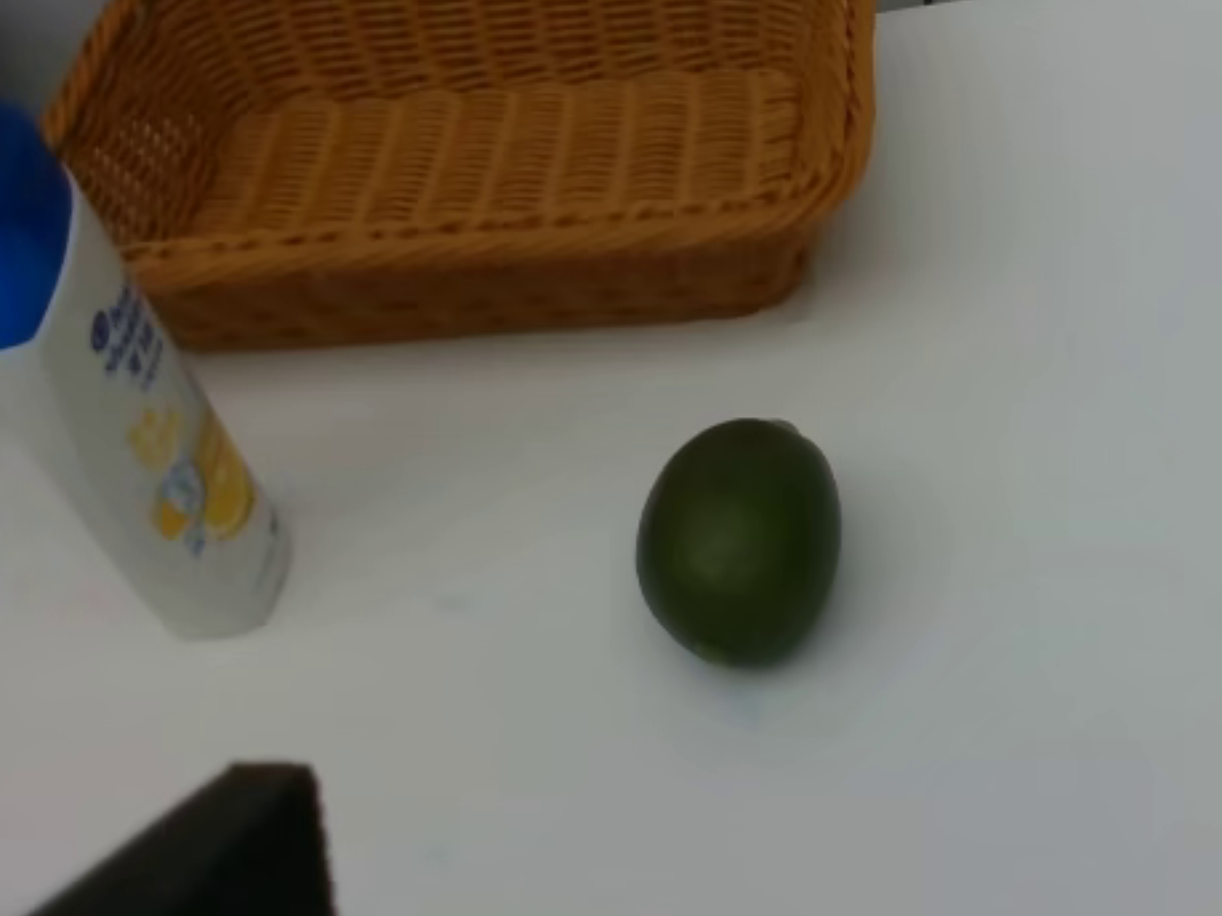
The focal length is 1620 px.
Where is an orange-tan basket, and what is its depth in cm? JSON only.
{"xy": [587, 121], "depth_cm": 63.3}
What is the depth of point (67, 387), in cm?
39.2
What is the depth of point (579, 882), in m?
0.423
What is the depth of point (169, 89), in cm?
62.0
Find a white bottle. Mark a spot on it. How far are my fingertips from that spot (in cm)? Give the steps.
Where the fingertips would meet: at (883, 819), depth ≈ 12.0 cm
White bottle: at (94, 387), depth ≈ 40.0 cm
Ahead = object depth − fingertip depth = 40.0 − 12.0 = 28.0 cm
Right of the fingertips ≈ -18.7 cm
Down from the fingertips ≈ -3.7 cm
Total distance = √(ahead² + right² + down²) = √(28.0² + (-18.7)² + (-3.7)²) = 33.9 cm
